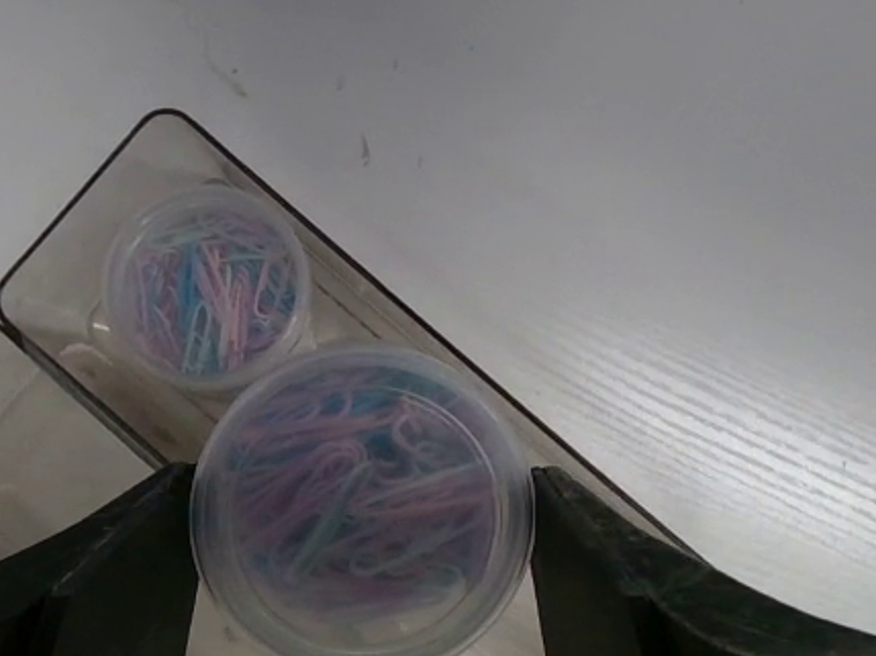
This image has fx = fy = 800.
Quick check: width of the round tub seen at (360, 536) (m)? 0.058 metres.
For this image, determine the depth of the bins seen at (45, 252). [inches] 8.9 inches.
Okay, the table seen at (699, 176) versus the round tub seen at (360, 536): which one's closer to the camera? The round tub.
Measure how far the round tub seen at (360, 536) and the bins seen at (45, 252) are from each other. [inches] 5.7 inches.
